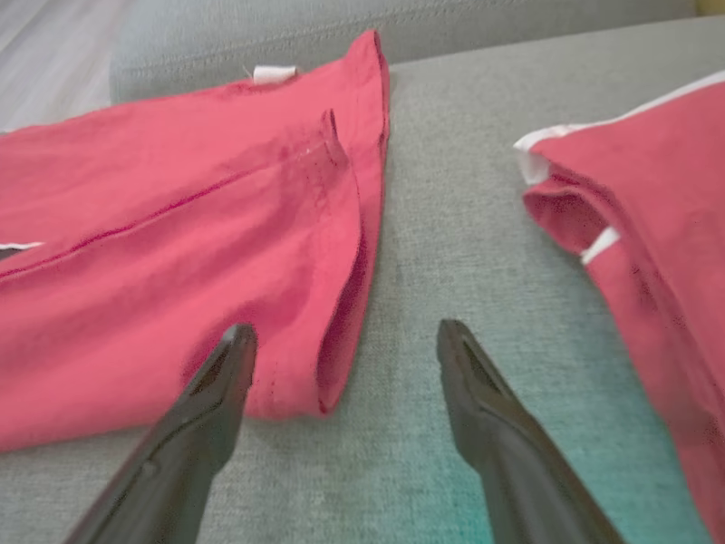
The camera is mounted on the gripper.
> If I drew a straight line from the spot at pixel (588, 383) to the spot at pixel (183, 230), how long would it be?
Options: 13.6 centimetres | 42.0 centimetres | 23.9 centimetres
13.6 centimetres
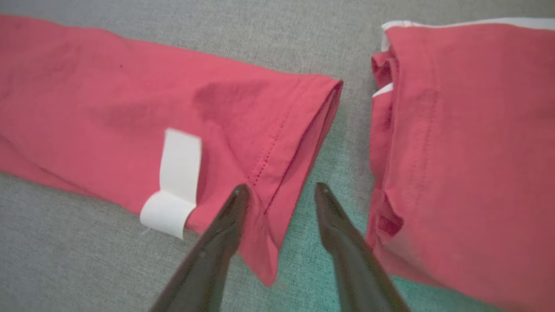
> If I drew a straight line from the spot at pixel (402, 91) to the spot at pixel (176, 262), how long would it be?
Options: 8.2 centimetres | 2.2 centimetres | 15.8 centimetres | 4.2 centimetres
15.8 centimetres
